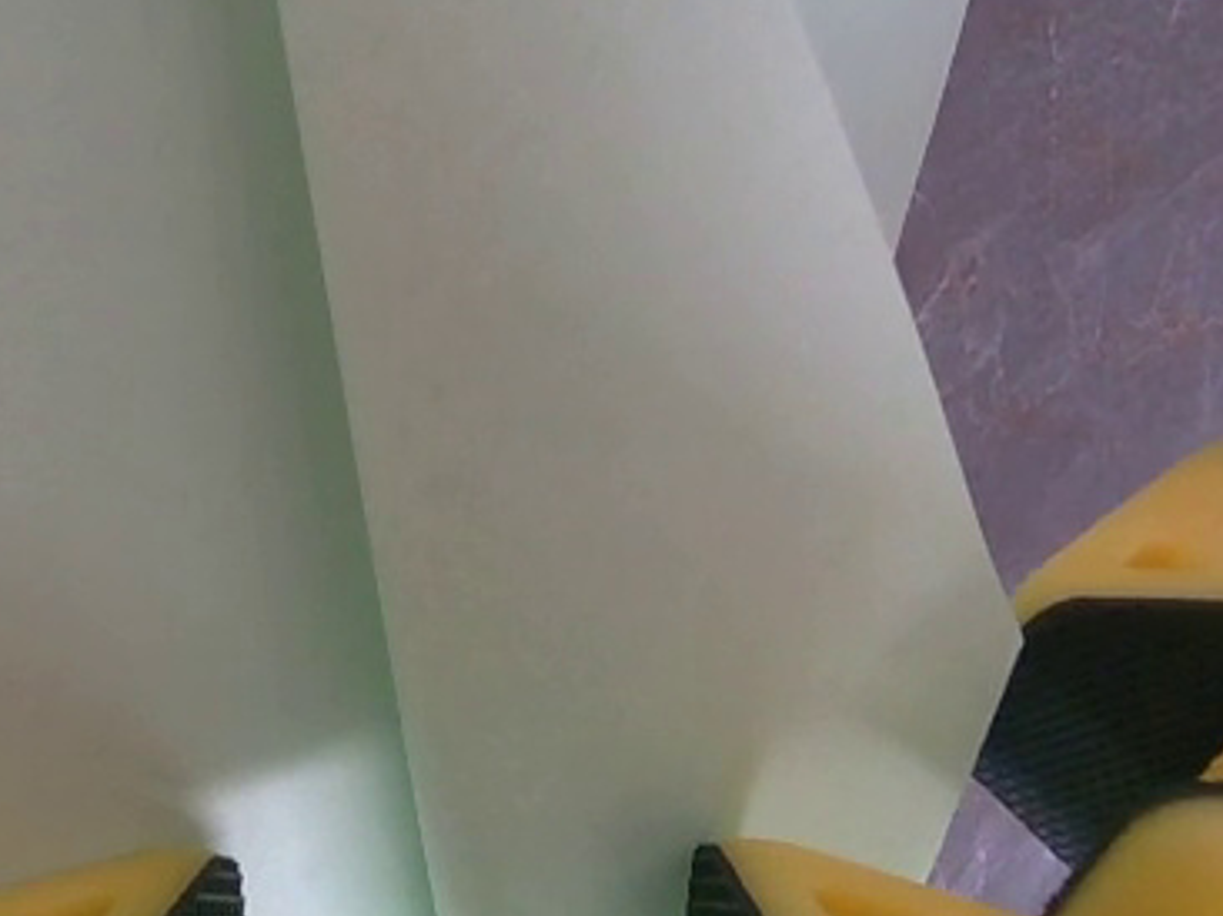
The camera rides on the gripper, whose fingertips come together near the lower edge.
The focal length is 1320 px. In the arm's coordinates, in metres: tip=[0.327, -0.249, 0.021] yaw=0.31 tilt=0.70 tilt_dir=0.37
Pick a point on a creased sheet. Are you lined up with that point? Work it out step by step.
Creased sheet: pixel (696, 606)
Where the gripper would land if lowered straight down: (380, 833)
Error right in the picture ≈ 0.024 m
Error up in the picture ≈ 0.015 m
Picture right, in the arm's axes = (cos(yaw), sin(yaw)) = (cos(0.31), sin(0.31)) = (0.952, 0.305)
Picture up, in the arm's axes = (-sin(yaw), cos(yaw)) = (-0.305, 0.952)
Move = error right × picture right + error up × picture up = 0.024 × (0.952, 0.305) + 0.015 × (-0.305, 0.952) = (0.018, 0.022) m
Goal = tip + move = (0.327, -0.249) + (0.018, 0.022) = (0.345, -0.227) m
Distance to move = √(0.018² + 0.022²) = 0.028 m
Lined up (within 0.02 m)? 0.028 ≥ 0.02, so no
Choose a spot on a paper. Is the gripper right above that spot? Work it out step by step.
Paper: pixel (28, 600)
Where the gripper would land if lowered straight down: (380, 833)
Error right in the picture ≈ -0.023 m
Error up in the picture ≈ 0.029 m
Picture right, in the arm's axes = (cos(yaw), sin(yaw)) = (cos(0.31), sin(0.31)) = (0.952, 0.305)
Picture up, in the arm's axes = (-sin(yaw), cos(yaw)) = (-0.305, 0.952)
Move = error right × picture right + error up × picture up = -0.023 × (0.952, 0.305) + 0.029 × (-0.305, 0.952) = (-0.031, 0.021) m
Goal = tip + move = (0.327, -0.249) + (-0.031, 0.021) = (0.296, -0.228) m
Distance to move = √((-0.031)² + 0.021²) = 0.037 m
Lined up (within 0.02 m)? 0.037 ≥ 0.02, so no
